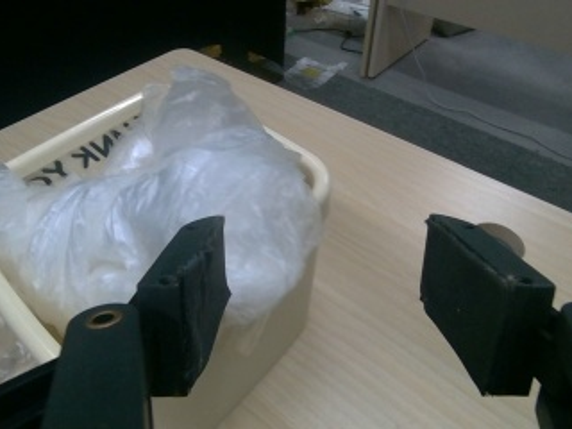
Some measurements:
Work out how far point x=247, y=263 is from the camera's viewpoint. Around 5.1 in
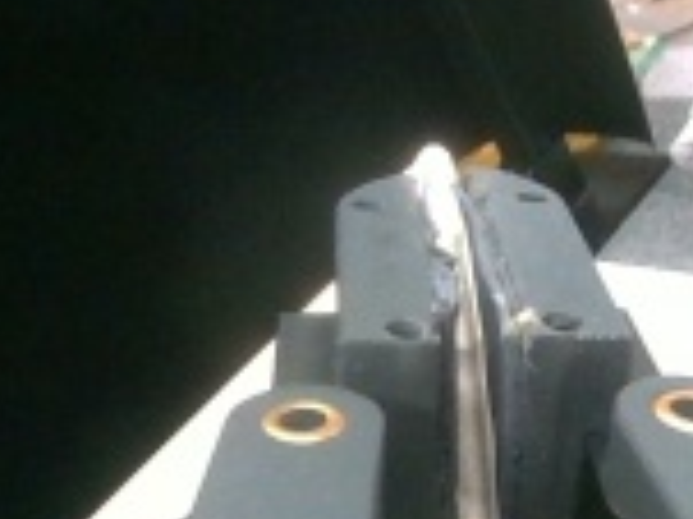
Work out how far point x=208, y=29 is from the camera's viewpoint. Around 54.2 in
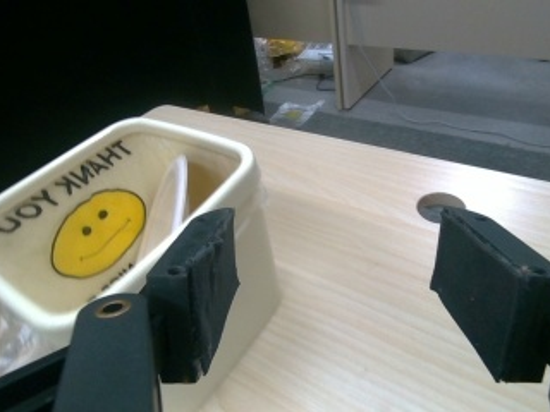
Work out how far point x=516, y=330 is from the camera's viewpoint. Around 2.6 in
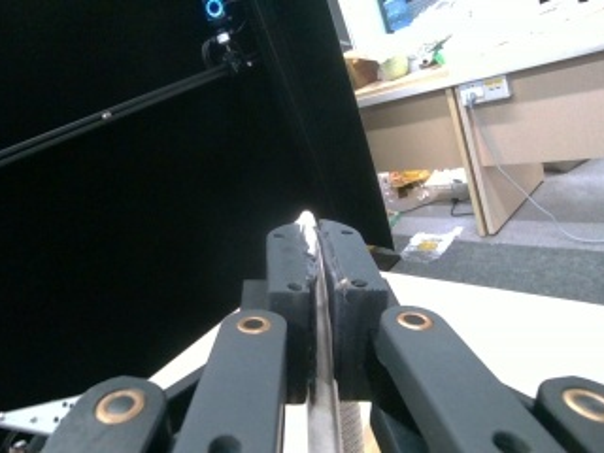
Work out how far point x=99, y=99 is from the camera's viewpoint. Around 48.2 in
